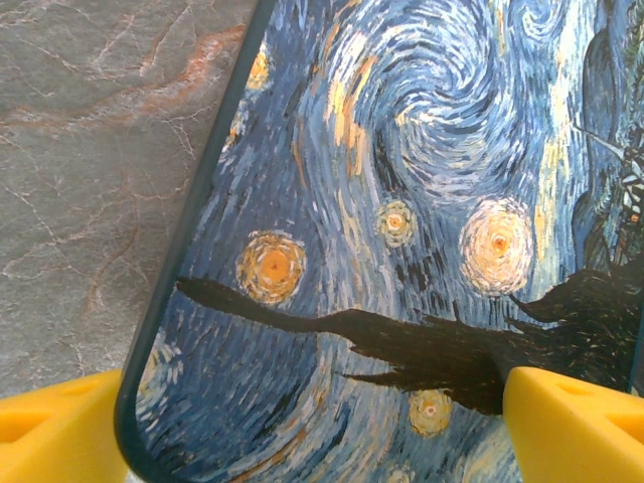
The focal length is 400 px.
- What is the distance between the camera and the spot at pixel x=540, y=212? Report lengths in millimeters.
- That's 100 mm.
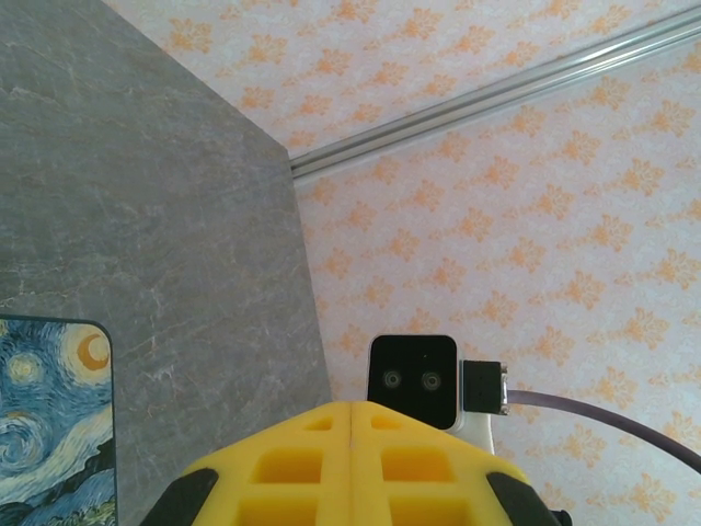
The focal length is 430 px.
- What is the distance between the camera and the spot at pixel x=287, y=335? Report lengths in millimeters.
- That's 605 mm.
